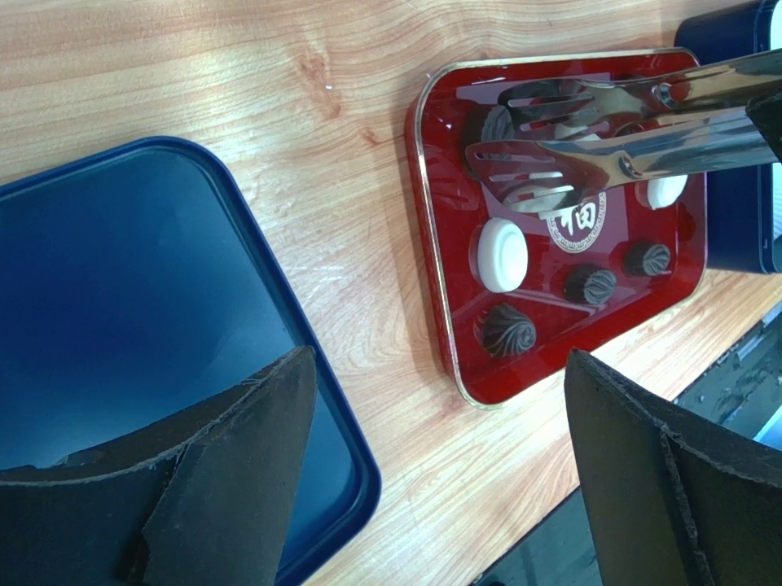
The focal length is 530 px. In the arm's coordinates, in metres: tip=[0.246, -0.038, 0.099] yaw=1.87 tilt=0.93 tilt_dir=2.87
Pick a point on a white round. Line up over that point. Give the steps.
White round: at (502, 255)
Going straight down, the gripper lands at: (308, 315)
Error right in the image ≈ 0.100 m
Error up in the image ≈ 0.025 m
Image right, in the arm's axes = (cos(yaw), sin(yaw)) = (cos(1.87), sin(1.87)) = (-0.295, 0.956)
Image up, in the arm's axes = (-sin(yaw), cos(yaw)) = (-0.956, -0.295)
Move = error right × image right + error up × image up = 0.100 × (-0.295, 0.956) + 0.025 × (-0.956, -0.295) = (-0.053, 0.088) m
New position = tip + move = (0.246, -0.038) + (-0.053, 0.088) = (0.193, 0.050) m
Length of the move = √((-0.053)² + 0.088²) = 0.103 m
Lined up before the move (within 0.02 m)? 0.103 ≥ 0.02, so no
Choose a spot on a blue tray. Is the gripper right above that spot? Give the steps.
Blue tray: at (98, 330)
Going straight down, the gripper lands at: (308, 315)
Error right in the image ≈ -0.076 m
Error up in the image ≈ 0.002 m
Image right, in the arm's axes = (cos(yaw), sin(yaw)) = (cos(1.87), sin(1.87)) = (-0.295, 0.956)
Image up, in the arm's axes = (-sin(yaw), cos(yaw)) = (-0.956, -0.295)
Move = error right × image right + error up × image up = -0.076 × (-0.295, 0.956) + 0.002 × (-0.956, -0.295) = (0.021, -0.073) m
New position = tip + move = (0.246, -0.038) + (0.021, -0.073) = (0.267, -0.111) m
Length of the move = √(0.021² + (-0.073)²) = 0.076 m
Lined up (within 0.02 m)? 0.076 ≥ 0.02, so no
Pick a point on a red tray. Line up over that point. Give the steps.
Red tray: at (437, 262)
Going straight down, the gripper lands at: (308, 315)
Error right in the image ≈ 0.056 m
Error up in the image ≈ 0.022 m
Image right, in the arm's axes = (cos(yaw), sin(yaw)) = (cos(1.87), sin(1.87)) = (-0.295, 0.956)
Image up, in the arm's axes = (-sin(yaw), cos(yaw)) = (-0.956, -0.295)
Move = error right × image right + error up × image up = 0.056 × (-0.295, 0.956) + 0.022 × (-0.956, -0.295) = (-0.038, 0.047) m
New position = tip + move = (0.246, -0.038) + (-0.038, 0.047) = (0.208, 0.009) m
Length of the move = √((-0.038)² + 0.047²) = 0.060 m
Lined up before the move (within 0.02 m)? 0.060 ≥ 0.02, so no
